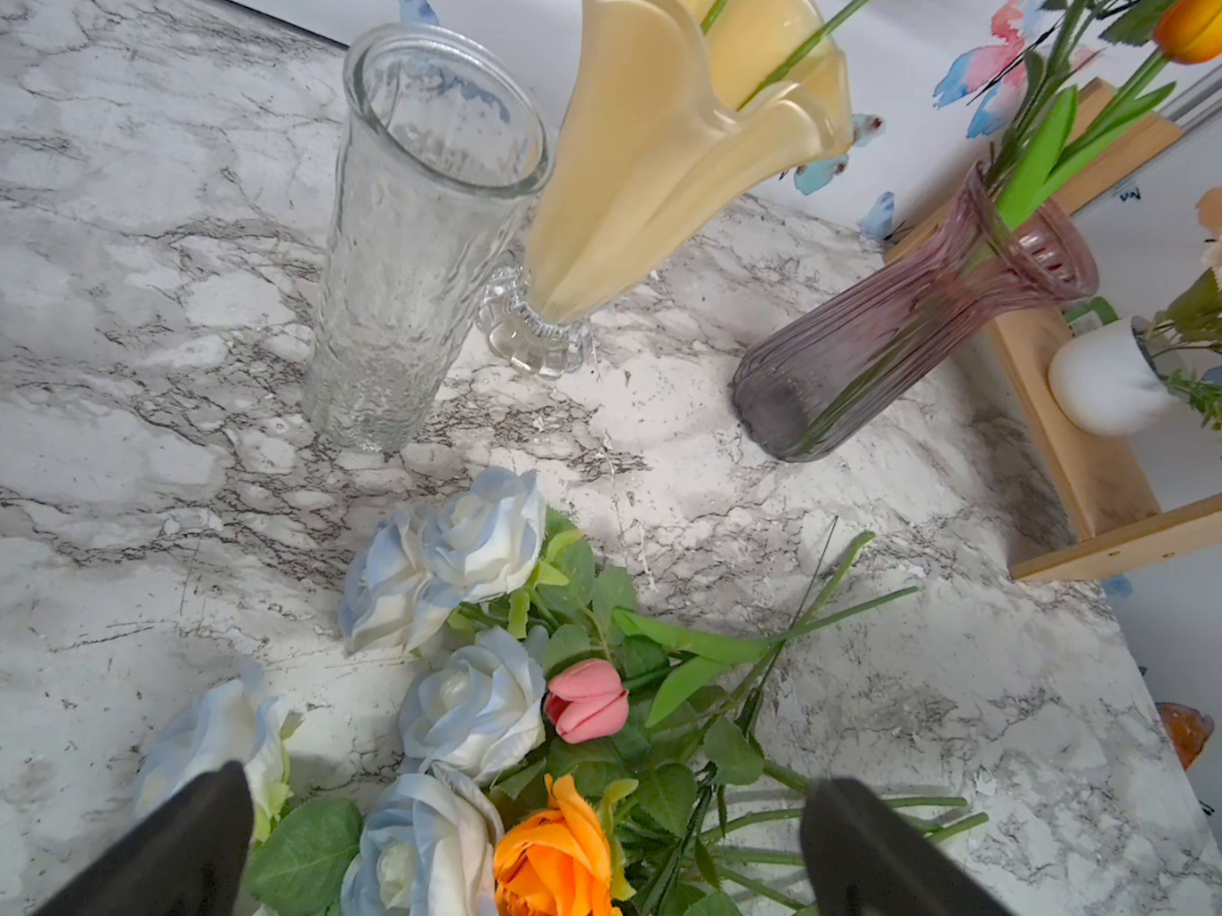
### Does the pink bud span less than 0.053 m in width?
Yep.

### To get to the orange bloom, what vertical direction in the photo does the pink bud need to move in?
Down.

